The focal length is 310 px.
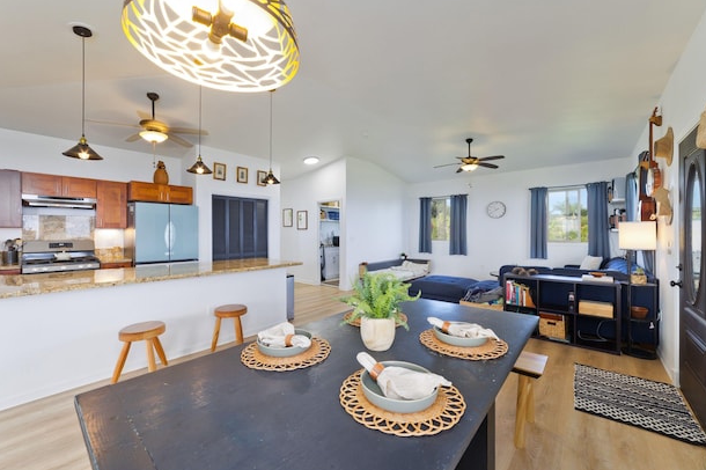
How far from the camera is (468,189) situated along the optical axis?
7.49 metres

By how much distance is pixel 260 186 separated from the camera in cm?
585

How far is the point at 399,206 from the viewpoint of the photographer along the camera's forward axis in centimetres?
831

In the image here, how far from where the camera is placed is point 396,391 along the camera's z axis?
0.92 meters

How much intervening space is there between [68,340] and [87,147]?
5.23 ft

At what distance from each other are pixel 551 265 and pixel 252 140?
6250 millimetres

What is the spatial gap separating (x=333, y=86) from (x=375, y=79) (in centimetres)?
59

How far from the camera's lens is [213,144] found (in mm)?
4960

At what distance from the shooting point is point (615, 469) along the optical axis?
1.74m

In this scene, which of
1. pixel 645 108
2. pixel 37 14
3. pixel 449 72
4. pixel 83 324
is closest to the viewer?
pixel 37 14

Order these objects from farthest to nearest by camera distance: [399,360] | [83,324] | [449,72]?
1. [449,72]
2. [83,324]
3. [399,360]

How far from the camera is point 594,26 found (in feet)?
7.48

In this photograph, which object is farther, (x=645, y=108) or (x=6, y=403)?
(x=645, y=108)

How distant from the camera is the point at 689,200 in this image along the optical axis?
2330 millimetres

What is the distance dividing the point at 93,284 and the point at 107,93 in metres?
2.26

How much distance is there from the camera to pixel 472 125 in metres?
4.55

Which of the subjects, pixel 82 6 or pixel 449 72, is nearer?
pixel 82 6

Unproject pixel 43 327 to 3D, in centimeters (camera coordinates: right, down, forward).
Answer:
(-241, 72, 238)

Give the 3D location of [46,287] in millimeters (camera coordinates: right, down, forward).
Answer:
(-2253, 387, 2247)

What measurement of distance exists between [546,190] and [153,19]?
23.6 feet

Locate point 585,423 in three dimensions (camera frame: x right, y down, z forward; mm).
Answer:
(1585, 1285, 2136)

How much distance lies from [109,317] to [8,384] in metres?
0.71

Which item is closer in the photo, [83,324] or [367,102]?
[83,324]
